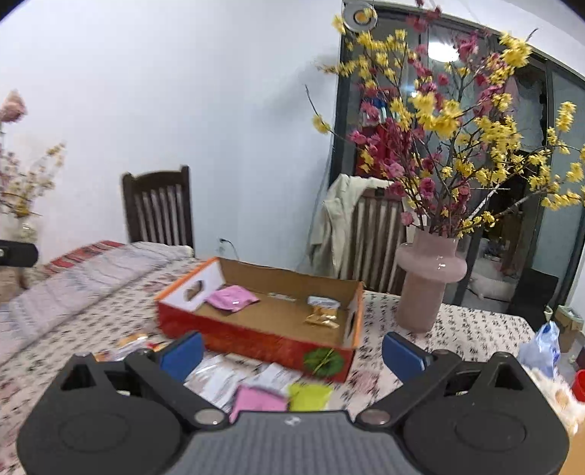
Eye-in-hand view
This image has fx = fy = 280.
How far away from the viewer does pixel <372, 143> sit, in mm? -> 472 mm.
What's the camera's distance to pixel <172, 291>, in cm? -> 45.3 cm.
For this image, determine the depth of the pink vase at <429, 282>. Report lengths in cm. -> 46.6 cm.
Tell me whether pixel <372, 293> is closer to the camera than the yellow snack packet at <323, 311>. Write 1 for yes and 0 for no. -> 0
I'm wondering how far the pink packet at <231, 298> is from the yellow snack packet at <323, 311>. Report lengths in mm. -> 180 mm.
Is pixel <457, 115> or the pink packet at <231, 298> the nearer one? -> Pixel <457, 115>.
